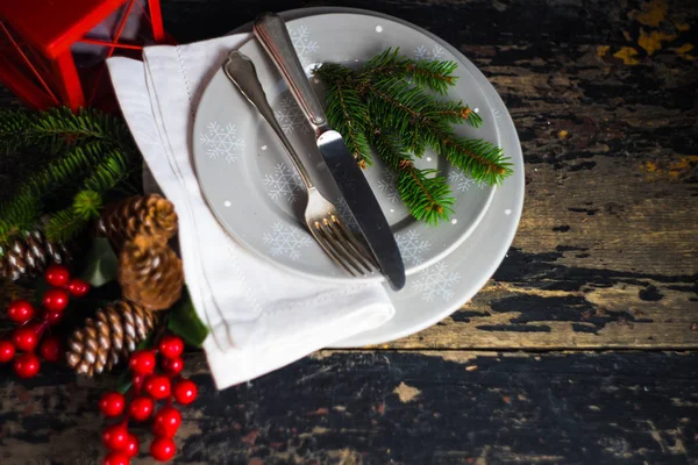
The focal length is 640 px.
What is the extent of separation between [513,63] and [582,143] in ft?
0.43

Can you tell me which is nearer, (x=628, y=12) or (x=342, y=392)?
(x=342, y=392)

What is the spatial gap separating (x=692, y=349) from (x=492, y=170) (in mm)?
312

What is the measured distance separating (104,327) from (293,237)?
0.18m

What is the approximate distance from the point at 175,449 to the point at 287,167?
287 millimetres

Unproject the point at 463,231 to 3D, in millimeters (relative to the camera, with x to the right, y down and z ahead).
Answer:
(106, -1, 597)

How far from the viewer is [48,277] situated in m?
0.57

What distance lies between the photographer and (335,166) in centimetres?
61

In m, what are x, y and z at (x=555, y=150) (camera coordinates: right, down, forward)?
(0.24, -0.10, 0.75)

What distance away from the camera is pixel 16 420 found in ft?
1.99

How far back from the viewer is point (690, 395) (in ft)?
2.19

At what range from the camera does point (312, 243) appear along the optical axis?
0.59 meters

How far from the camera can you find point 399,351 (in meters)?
0.66

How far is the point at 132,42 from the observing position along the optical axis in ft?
2.23

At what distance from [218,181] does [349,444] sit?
28cm

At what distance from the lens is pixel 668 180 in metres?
0.75

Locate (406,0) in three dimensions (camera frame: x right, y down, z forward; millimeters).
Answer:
(72, -291, 807)

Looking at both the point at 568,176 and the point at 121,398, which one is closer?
the point at 121,398

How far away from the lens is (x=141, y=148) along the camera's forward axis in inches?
23.6

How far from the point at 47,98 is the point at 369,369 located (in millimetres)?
441
